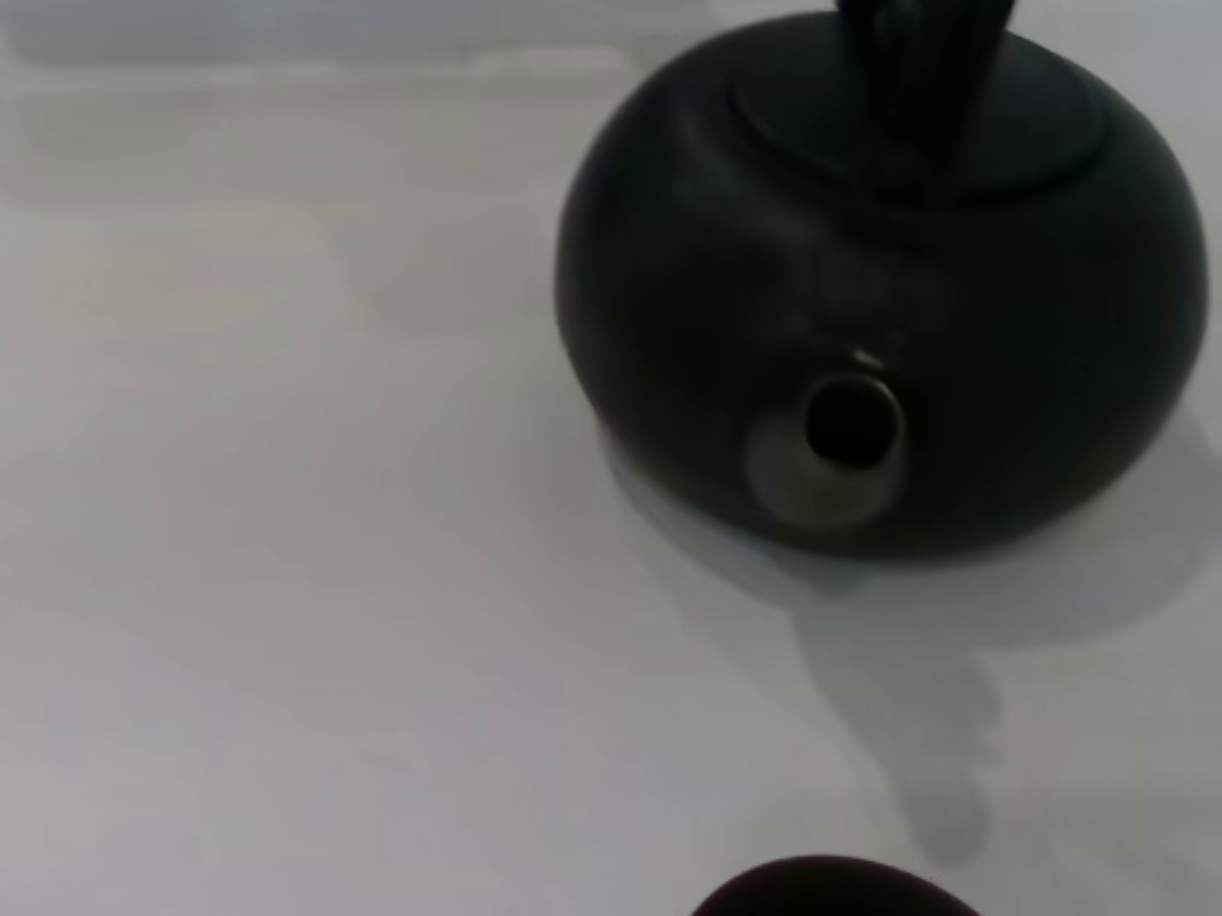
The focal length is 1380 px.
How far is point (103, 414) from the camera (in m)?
0.327
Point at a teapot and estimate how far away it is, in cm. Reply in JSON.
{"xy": [880, 277], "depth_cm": 24.0}
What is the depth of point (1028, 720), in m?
0.263
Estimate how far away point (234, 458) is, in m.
0.316
